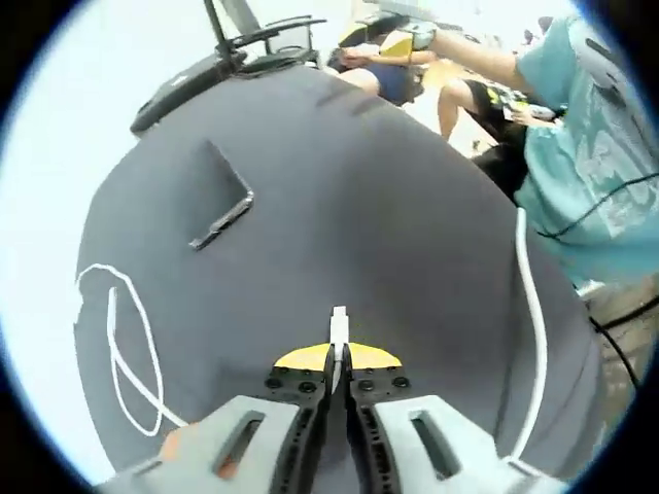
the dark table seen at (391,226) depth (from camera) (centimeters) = 15.5
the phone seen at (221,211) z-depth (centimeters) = 18.4
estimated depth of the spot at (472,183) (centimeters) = 16.3
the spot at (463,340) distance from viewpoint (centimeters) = 11.2
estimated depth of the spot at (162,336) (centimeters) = 13.9
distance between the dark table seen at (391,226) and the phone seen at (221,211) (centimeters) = 15.1
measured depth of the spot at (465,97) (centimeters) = 64.4
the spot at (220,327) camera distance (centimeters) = 13.8
